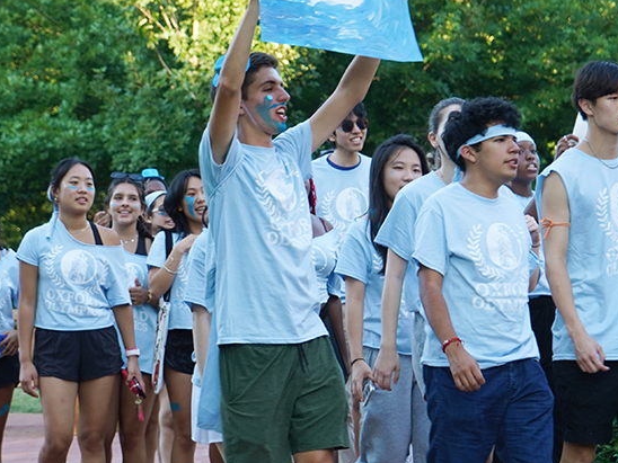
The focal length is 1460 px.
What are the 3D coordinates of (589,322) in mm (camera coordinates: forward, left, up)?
(5905, -1132, -370)

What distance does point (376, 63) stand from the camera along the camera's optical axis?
5609mm

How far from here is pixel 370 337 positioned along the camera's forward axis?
680 cm

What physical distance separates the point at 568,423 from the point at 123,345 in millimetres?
3319

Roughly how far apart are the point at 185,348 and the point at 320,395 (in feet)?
11.4

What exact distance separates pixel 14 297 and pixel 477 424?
4367 millimetres

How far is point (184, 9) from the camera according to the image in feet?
75.6

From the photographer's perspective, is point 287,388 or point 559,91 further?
point 559,91

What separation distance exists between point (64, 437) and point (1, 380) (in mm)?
1015

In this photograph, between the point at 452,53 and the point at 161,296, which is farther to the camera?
the point at 452,53

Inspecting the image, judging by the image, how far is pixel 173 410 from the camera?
8.62 metres

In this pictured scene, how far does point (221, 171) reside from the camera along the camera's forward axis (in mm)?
5318

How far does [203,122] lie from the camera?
23.6m

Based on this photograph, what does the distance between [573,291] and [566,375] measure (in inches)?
13.7

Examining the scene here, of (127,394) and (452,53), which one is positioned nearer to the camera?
(127,394)

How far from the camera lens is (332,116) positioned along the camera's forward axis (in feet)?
18.2

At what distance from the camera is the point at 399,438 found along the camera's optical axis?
256 inches

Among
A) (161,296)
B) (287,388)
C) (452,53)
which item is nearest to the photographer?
(287,388)

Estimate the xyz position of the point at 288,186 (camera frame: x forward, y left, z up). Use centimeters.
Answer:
(540, 8, 17)

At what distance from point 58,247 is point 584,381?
11.4ft

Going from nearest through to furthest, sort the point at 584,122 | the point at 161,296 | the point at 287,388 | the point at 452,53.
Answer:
the point at 287,388, the point at 584,122, the point at 161,296, the point at 452,53

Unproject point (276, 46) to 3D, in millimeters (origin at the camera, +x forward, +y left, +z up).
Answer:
(21087, 466, 2669)

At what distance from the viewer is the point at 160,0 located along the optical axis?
23.1 m
